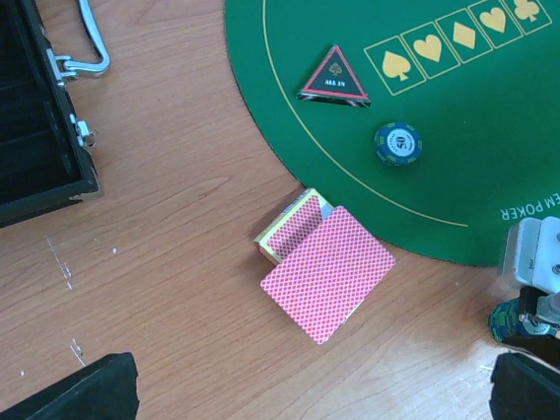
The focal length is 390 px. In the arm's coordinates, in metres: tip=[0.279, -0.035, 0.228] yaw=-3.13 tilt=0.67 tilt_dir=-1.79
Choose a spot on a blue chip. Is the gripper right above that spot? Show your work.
Blue chip: at (397, 140)
Where the gripper would land: (265, 341)
Gap right in the picture ≈ 0.112 m
Gap up in the picture ≈ 0.174 m
Picture right, in the arm's axes = (cos(yaw), sin(yaw)) = (cos(-3.13), sin(-3.13)) = (-1.000, -0.012)
Picture up, in the arm's axes = (-sin(yaw), cos(yaw)) = (0.012, -1.000)
Move = gap right × picture right + gap up × picture up = 0.112 × (-1.000, -0.012) + 0.174 × (0.012, -1.000) = (-0.110, -0.175) m
New position = tip + move = (0.279, -0.035) + (-0.110, -0.175) = (0.169, -0.210) m
Distance to move = √((-0.110)² + (-0.175)²) = 0.207 m
Lined up (within 0.02 m)? 0.207 ≥ 0.02, so no
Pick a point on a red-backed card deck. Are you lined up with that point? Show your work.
Red-backed card deck: at (320, 283)
Where the gripper would land: (265, 341)
Gap right in the picture ≈ 0.038 m
Gap up in the picture ≈ 0.043 m
Picture right, in the arm's axes = (cos(yaw), sin(yaw)) = (cos(-3.13), sin(-3.13)) = (-1.000, -0.012)
Picture up, in the arm's axes = (-sin(yaw), cos(yaw)) = (0.012, -1.000)
Move = gap right × picture right + gap up × picture up = 0.038 × (-1.000, -0.012) + 0.043 × (0.012, -1.000) = (-0.037, -0.043) m
New position = tip + move = (0.279, -0.035) + (-0.037, -0.043) = (0.242, -0.078) m
Distance to move = √((-0.037)² + (-0.043)²) = 0.057 m
Lined up (within 0.02 m)? 0.057 ≥ 0.02, so no
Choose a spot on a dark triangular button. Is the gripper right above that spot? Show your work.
Dark triangular button: at (333, 84)
Where the gripper would land: (265, 341)
Gap right in the picture ≈ 0.055 m
Gap up in the picture ≈ 0.225 m
Picture right, in the arm's axes = (cos(yaw), sin(yaw)) = (cos(-3.13), sin(-3.13)) = (-1.000, -0.012)
Picture up, in the arm's axes = (-sin(yaw), cos(yaw)) = (0.012, -1.000)
Move = gap right × picture right + gap up × picture up = 0.055 × (-1.000, -0.012) + 0.225 × (0.012, -1.000) = (-0.052, -0.226) m
New position = tip + move = (0.279, -0.035) + (-0.052, -0.226) = (0.227, -0.261) m
Distance to move = √((-0.052)² + (-0.226)²) = 0.232 m
Lined up (within 0.02 m)? 0.232 ≥ 0.02, so no
